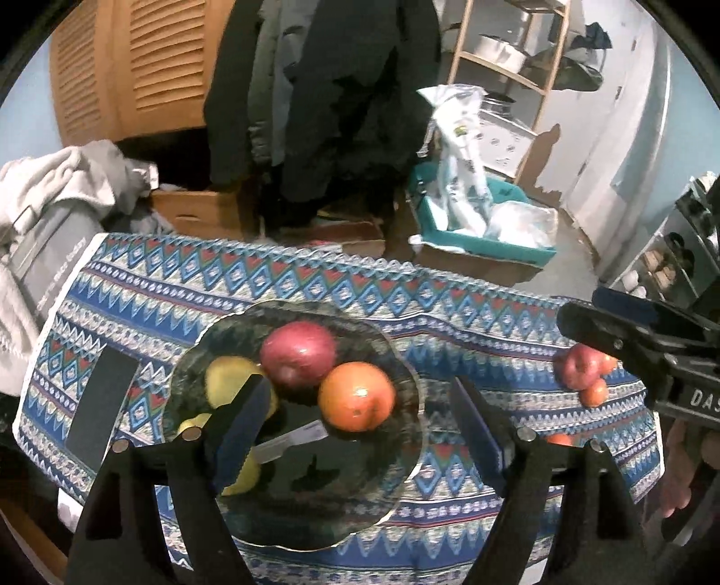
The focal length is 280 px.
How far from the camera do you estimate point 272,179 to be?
0.552 metres

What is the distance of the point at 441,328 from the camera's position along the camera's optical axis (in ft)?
1.044

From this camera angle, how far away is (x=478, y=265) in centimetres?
56.0

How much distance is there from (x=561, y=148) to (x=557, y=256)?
0.767 m

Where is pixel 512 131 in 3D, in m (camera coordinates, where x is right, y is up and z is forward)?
(0.424, 0.474, 0.562)

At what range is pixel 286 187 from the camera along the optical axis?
1.654 ft

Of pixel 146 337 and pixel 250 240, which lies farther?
pixel 250 240

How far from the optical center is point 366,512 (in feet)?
0.687

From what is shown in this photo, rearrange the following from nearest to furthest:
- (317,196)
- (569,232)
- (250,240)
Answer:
(317,196) → (250,240) → (569,232)

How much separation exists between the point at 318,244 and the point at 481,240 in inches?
16.36

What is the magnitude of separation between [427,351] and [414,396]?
0.232ft

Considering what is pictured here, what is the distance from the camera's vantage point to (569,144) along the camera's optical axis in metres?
1.146

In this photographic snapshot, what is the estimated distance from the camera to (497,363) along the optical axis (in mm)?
328

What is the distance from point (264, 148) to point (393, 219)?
37.3cm

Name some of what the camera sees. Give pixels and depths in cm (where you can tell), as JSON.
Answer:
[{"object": "dark glass bowl", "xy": [401, 360]}, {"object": "red apple", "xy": [298, 351], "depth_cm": 24.3}, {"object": "orange", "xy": [357, 395], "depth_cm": 22.7}]

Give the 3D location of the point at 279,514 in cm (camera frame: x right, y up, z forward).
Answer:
(-7.4, -19.9, 19.7)

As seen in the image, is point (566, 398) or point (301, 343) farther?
point (566, 398)

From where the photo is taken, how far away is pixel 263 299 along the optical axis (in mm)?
335
